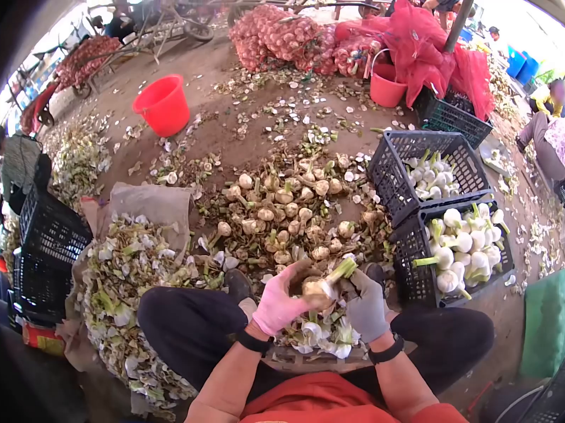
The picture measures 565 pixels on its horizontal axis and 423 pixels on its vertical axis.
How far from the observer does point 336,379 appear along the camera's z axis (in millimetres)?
286

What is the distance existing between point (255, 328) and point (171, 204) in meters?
0.653

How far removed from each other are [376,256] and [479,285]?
406 mm

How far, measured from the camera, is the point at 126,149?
3.462 ft

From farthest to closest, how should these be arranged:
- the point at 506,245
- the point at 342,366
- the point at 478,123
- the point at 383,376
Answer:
1. the point at 478,123
2. the point at 506,245
3. the point at 342,366
4. the point at 383,376

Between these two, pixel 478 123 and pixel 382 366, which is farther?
pixel 478 123

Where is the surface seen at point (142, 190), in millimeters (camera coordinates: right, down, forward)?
(-635, -89, 831)

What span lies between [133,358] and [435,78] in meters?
1.765

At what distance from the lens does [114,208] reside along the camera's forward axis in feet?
2.697

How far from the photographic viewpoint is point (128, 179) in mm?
963

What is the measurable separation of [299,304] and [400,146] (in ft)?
2.282

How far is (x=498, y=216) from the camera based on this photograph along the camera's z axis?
0.484m

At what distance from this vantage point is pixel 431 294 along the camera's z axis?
1.520 feet

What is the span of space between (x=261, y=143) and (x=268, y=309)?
79.8 cm

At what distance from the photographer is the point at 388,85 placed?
91.2 cm

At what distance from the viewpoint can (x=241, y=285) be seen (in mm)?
680

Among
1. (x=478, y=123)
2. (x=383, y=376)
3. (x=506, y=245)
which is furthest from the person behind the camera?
(x=478, y=123)

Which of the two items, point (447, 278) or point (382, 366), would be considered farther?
point (447, 278)

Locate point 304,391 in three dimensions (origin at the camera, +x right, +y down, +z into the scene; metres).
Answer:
(0.026, 0.302, 0.268)

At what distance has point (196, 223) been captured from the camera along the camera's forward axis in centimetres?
82.9

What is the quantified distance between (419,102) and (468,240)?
3.231 feet

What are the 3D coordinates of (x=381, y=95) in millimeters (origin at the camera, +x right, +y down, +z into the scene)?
(530, -646, 979)

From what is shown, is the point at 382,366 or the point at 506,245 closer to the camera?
the point at 382,366
